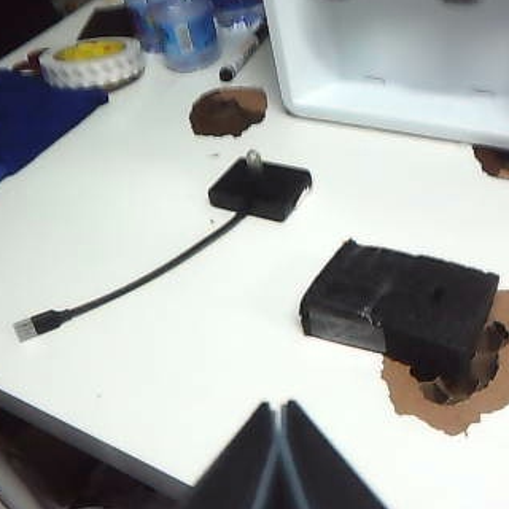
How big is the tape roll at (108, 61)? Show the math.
True size ≈ 11.2 cm
Opposite edges: (40, 63), (143, 63)
Apparent size = 143 - 40 = 103 px
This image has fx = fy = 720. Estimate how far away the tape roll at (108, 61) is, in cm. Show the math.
Depth = focal length · true size / apparent size = 720 · 11.2 / 103 = 78.3 cm
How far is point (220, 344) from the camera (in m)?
0.480
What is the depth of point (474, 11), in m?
0.557
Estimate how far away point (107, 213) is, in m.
0.625
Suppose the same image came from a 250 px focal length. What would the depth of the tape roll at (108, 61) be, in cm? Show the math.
Depth = focal length · true size / apparent size = 250 · 11.2 / 103 = 27.2 cm
